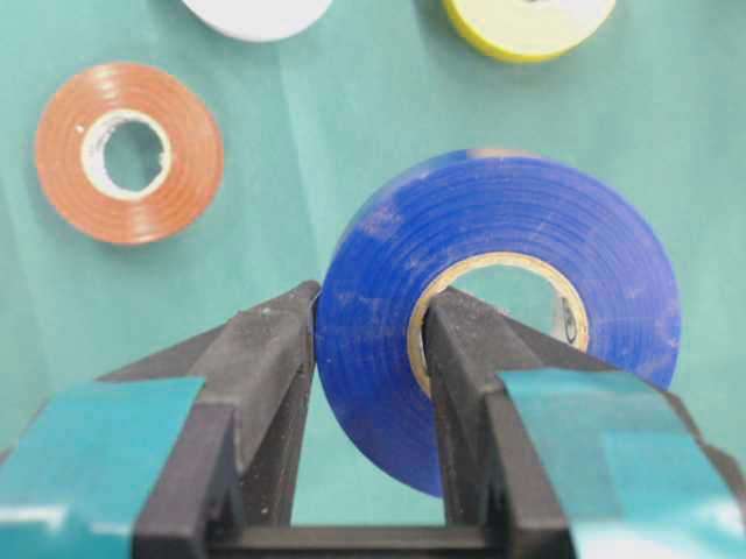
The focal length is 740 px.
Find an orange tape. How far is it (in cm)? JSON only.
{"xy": [107, 96], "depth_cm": 30.7}
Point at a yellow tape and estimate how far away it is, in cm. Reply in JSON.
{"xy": [508, 29], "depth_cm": 31.1}
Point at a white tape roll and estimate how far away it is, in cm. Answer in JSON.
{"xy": [247, 20], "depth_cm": 30.7}
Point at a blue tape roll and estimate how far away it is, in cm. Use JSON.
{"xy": [464, 204], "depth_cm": 12.0}
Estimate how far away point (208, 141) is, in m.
0.311
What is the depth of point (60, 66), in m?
0.323
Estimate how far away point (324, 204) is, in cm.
33.2
